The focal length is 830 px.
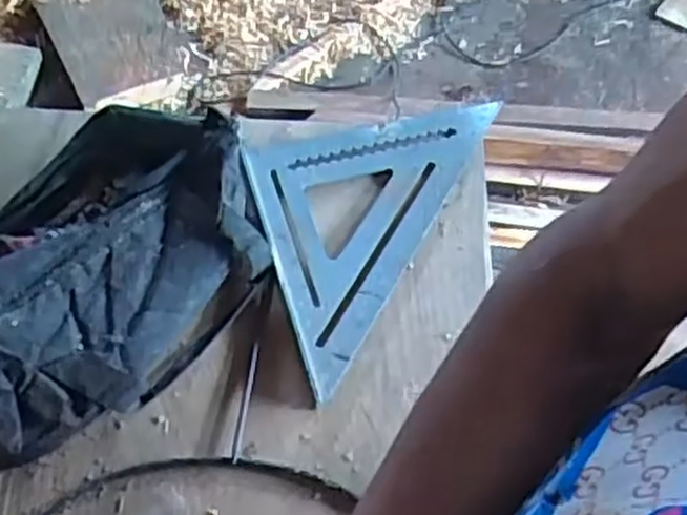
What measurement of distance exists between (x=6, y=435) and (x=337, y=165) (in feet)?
1.345

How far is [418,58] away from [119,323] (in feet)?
4.800

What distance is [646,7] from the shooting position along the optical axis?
2.136 meters

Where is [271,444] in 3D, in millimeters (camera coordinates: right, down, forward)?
(-61, 159, 719)

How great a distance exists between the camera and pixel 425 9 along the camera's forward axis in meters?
2.109

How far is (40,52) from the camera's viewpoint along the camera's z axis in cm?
200.3

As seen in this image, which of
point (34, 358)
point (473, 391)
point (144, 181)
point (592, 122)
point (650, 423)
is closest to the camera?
point (650, 423)

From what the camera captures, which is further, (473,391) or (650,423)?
(473,391)

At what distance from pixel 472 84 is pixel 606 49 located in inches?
14.49

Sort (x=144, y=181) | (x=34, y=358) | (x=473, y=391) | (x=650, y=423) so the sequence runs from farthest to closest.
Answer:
(x=144, y=181) → (x=34, y=358) → (x=473, y=391) → (x=650, y=423)

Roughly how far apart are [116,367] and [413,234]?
0.313 metres

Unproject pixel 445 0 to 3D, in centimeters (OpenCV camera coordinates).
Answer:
(26.8, -67.3, 212.9)

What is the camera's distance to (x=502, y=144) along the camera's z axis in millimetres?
1760

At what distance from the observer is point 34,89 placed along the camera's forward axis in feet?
6.324

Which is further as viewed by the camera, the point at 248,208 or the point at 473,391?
the point at 248,208

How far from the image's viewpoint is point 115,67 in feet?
6.407

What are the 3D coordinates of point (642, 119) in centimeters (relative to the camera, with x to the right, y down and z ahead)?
(69.6, -32.2, 190.2)

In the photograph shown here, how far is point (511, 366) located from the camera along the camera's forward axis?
15.95 inches

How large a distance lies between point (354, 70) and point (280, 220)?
4.073 ft

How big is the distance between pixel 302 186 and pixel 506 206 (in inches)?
38.45

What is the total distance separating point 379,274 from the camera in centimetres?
80.4

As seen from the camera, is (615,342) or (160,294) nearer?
(615,342)

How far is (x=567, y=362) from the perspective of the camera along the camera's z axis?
39.9cm
